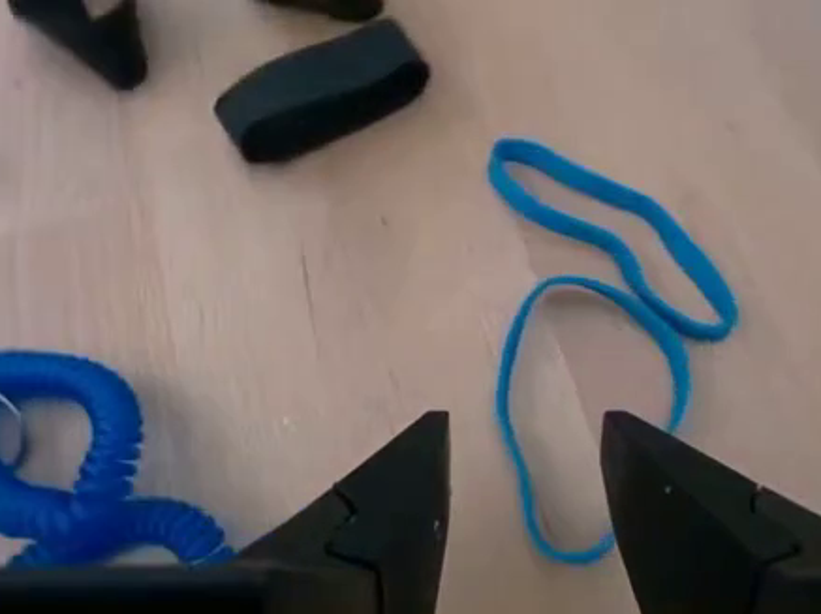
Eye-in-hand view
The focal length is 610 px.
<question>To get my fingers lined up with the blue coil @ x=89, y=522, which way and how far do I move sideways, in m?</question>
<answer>left: 0.093</answer>
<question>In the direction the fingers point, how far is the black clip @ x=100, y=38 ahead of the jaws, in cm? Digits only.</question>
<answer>9.2</answer>
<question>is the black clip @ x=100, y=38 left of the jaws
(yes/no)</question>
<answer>Yes.</answer>
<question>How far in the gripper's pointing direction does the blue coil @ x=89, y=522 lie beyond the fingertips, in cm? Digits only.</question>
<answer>1.0</answer>
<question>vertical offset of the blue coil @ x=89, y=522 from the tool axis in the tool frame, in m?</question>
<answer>down: 0.027</answer>
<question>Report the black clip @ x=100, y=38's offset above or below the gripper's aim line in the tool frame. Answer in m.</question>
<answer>up: 0.074</answer>
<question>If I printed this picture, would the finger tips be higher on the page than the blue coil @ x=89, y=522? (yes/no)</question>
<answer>Yes.</answer>
